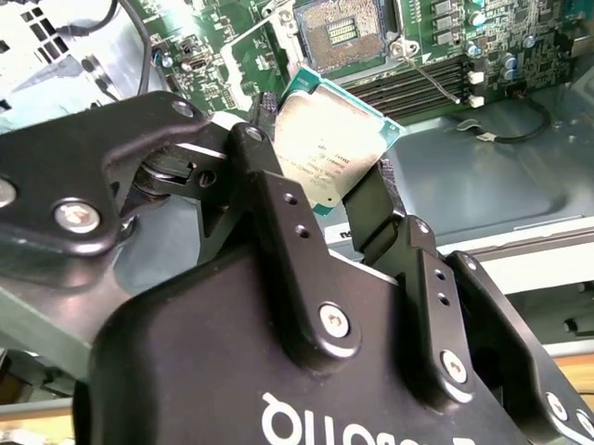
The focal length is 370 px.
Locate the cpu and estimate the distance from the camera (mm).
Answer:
(325, 149), 147 mm

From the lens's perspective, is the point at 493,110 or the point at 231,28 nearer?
the point at 231,28

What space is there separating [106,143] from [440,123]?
290mm

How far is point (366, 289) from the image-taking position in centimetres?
9.1

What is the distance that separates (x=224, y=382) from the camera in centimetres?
5.6

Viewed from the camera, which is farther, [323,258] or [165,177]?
[165,177]

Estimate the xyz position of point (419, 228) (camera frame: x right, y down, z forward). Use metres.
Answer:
(0.043, 0.003, 0.127)

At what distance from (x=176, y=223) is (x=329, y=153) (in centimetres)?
21.6

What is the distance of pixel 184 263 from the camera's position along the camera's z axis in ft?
0.915

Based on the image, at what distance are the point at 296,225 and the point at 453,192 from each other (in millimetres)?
201

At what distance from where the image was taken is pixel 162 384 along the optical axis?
0.051 meters

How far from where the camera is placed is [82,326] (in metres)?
0.060

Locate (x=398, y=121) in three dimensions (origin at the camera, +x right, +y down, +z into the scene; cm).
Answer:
(8.8, -8.4, 31.2)

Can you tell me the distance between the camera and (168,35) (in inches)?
10.69

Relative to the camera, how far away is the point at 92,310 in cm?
6.3

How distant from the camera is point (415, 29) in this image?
0.263 meters

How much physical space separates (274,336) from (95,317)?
3.1 centimetres

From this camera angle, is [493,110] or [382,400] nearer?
[382,400]
